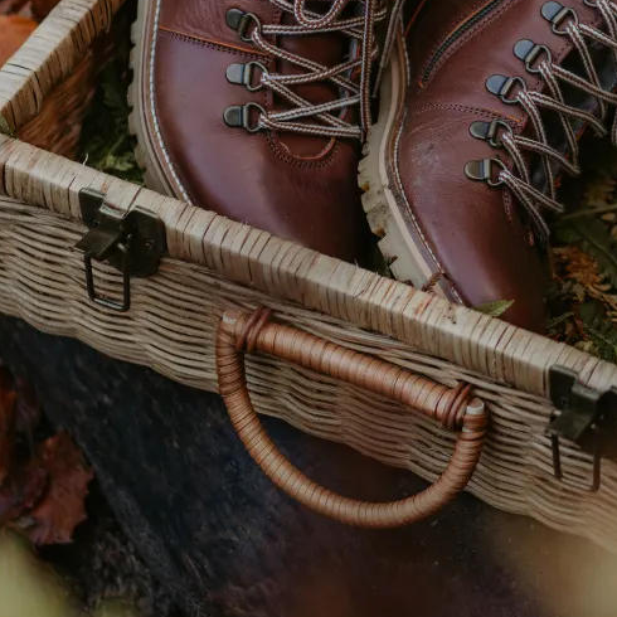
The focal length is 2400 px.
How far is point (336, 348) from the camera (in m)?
0.98
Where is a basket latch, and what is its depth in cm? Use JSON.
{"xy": [118, 247], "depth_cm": 100.4}
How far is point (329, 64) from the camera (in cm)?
109.1
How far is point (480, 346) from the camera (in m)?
0.96
